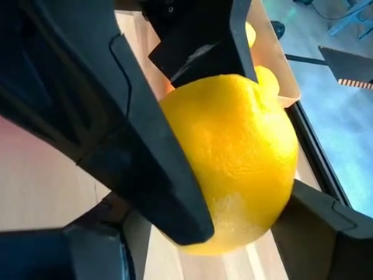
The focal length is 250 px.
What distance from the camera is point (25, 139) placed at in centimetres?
24.9

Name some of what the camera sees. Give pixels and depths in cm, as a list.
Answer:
- lemon (277, 175): 7.2 cm

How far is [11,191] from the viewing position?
0.224 metres

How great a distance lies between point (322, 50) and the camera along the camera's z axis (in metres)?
2.501

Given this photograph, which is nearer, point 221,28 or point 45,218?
point 221,28

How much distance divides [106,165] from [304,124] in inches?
16.08

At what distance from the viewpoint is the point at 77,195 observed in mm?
244

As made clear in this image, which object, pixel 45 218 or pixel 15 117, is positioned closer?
pixel 15 117

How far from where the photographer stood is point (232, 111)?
0.237 ft

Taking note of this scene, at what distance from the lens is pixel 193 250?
8.5 cm

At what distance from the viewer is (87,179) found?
0.838 feet

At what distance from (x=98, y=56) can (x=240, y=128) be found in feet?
0.133

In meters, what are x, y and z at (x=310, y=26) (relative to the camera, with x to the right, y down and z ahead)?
(1.310, -1.205, 2.682)

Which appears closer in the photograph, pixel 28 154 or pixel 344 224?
pixel 344 224

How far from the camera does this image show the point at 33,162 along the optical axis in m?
0.243

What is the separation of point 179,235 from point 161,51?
0.299 feet

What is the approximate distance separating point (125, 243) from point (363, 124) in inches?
101.67

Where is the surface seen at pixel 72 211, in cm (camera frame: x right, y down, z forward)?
(-10.8, 6.7, 23.6)
